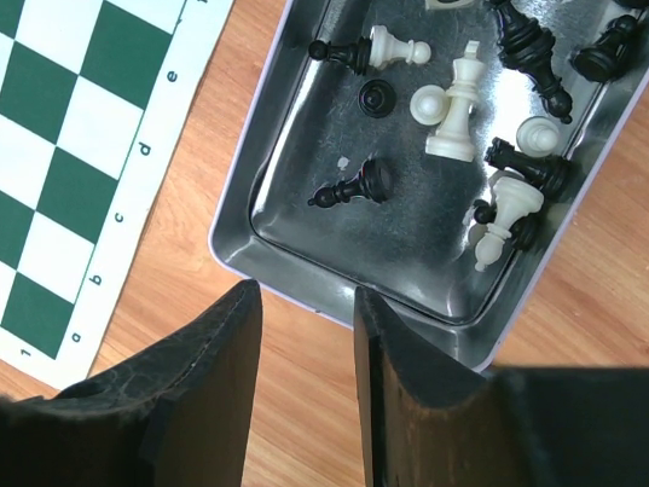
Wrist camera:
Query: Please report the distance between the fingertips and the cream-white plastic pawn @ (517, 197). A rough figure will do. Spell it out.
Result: One hundred millimetres.
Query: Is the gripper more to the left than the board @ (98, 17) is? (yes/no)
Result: No.
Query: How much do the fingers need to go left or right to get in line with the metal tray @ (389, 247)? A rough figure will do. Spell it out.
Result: Right by thirty-four millimetres.
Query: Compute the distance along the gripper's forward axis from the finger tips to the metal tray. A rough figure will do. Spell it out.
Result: Sixty-two millimetres.
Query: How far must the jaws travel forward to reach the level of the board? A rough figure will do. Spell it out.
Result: One hundred forty-four millimetres.
